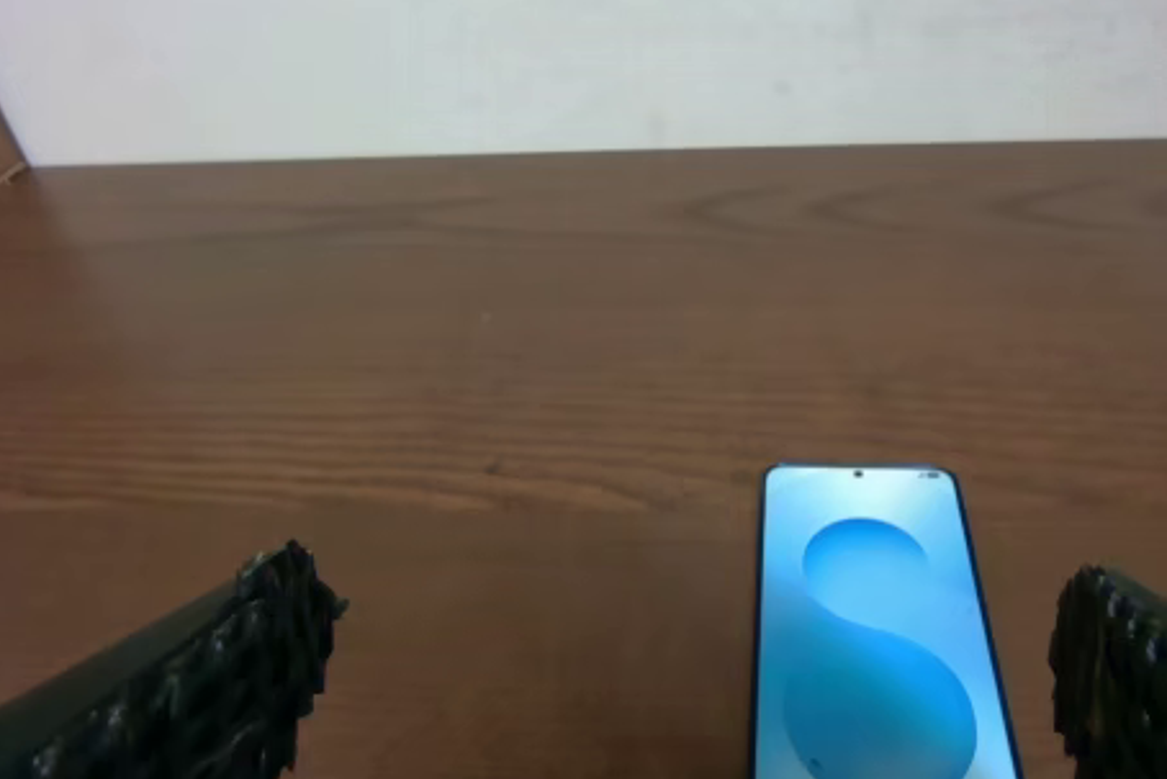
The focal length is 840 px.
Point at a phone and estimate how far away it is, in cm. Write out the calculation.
Position in the image: (880, 708)
Edges: (759, 622), (985, 622)
Span in the image = 985 - 759 = 226 px
Actual span ≈ 7.2 cm
Distance = focal length * actual span / span in the image = 840 * 7.2 / 226 = 26.8 cm
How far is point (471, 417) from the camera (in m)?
0.38
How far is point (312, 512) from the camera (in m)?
0.33
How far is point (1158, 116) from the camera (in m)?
0.59
